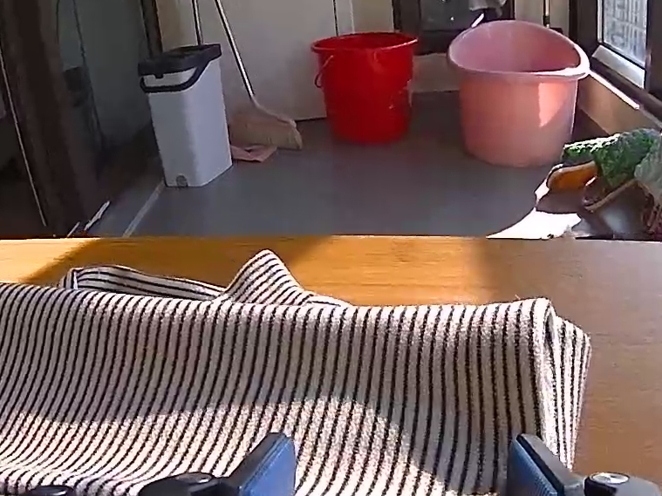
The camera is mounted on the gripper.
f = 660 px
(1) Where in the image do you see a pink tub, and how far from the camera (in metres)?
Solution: column 514, row 93, 1.71 metres
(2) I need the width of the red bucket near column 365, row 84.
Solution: About 0.28 metres
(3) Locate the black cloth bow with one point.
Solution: Black cloth bow not found
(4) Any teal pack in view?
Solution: No
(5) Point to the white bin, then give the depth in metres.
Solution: column 189, row 115, 1.72 metres
